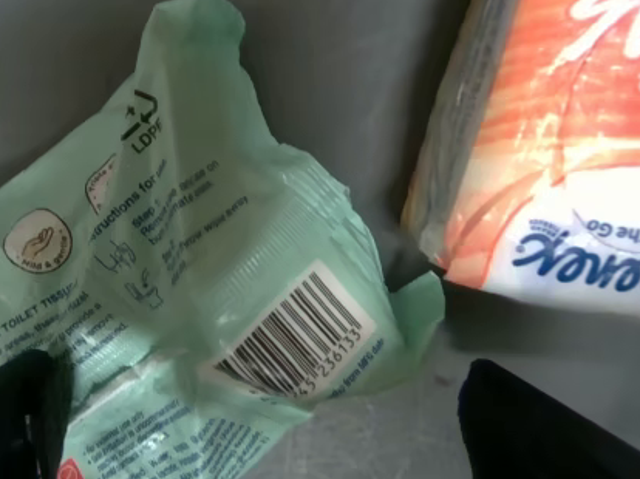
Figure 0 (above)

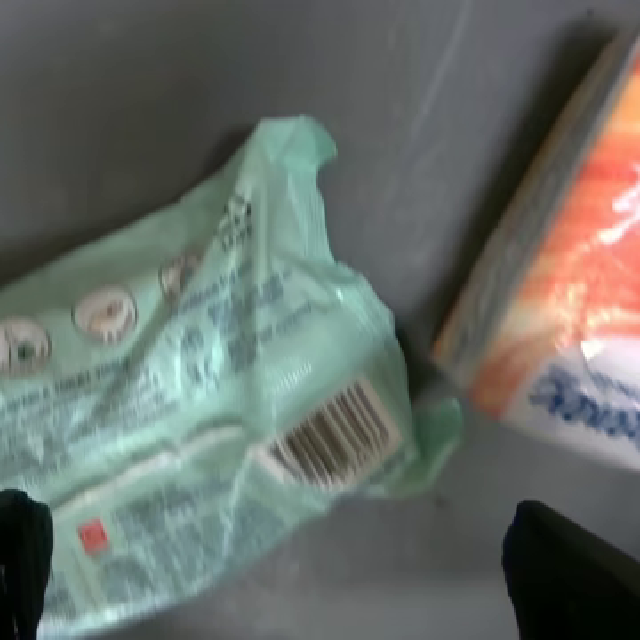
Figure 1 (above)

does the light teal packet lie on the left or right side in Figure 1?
left

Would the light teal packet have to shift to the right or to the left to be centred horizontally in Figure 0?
right

